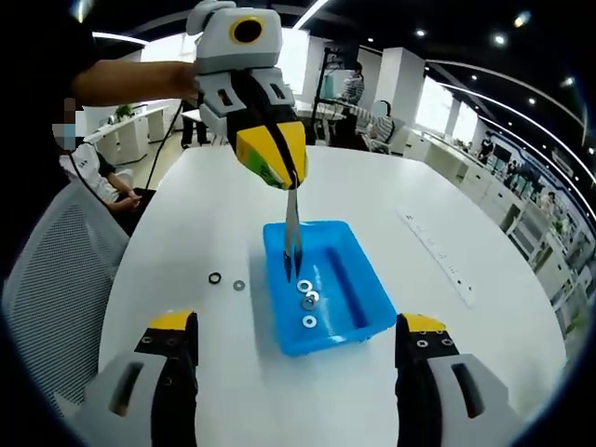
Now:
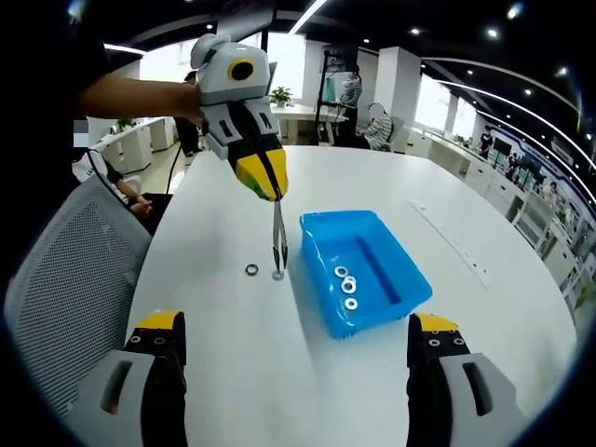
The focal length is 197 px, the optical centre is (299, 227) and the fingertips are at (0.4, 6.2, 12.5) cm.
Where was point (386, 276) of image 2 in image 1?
[353, 292]
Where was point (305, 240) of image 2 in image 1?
[268, 251]
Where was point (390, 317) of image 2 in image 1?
[352, 339]
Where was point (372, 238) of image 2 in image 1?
[342, 251]
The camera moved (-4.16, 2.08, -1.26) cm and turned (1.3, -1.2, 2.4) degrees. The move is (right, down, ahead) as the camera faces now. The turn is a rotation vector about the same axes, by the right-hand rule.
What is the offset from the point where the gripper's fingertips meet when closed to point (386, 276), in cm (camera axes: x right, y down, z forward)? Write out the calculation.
Match in image 1: (353, 292)
Lens distortion: too large to triangulate
Estimated depth ~ 25.3 cm
Right of the camera ~ 12.2 cm
Down from the camera ~ 6.9 cm
From the fingertips = (right, down, depth) - fingertips = (12.2, 6.9, 25.3) - (0.4, 6.2, 12.5) = (11.8, 0.7, 12.8) cm
If I closed now, would that point be between the fingertips? no
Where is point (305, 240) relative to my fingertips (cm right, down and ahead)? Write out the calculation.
Match in image 1: (268, 251)
Lens distortion: small
Corrected for the turn = (268, 251) rotated by (-1.3, 1.2, -2.4) degrees = (273, 257)
Shift in x = 273 - 305 = -32 px
Pixels from centre = 273 - 299 = -26 px
Depth = (focal length * move right - pixels from centre * move ahead) / shift = (197 * (-4.16) - (-26) * (-1.26)) / (-32) = (-819.52 - 32.76) / (-32) = -852.28 / (-32) = 26.6 cm
Right of the camera = (x - centre x) * depth / focal length = (305 - 299) * 26.6 / 197 = 0.8 cm
Down from the camera = (y - centre y) * depth / focal length = (240 - 227) * 26.6 / 197 = 1.8 cm
From the fingertips = (right, down, depth) - fingertips = (0.8, 1.8, 26.6) - (0.4, 6.2, 12.5) = (0.4, -4.4, 14.1) cm
If I closed now, would that point be between the fingertips? no
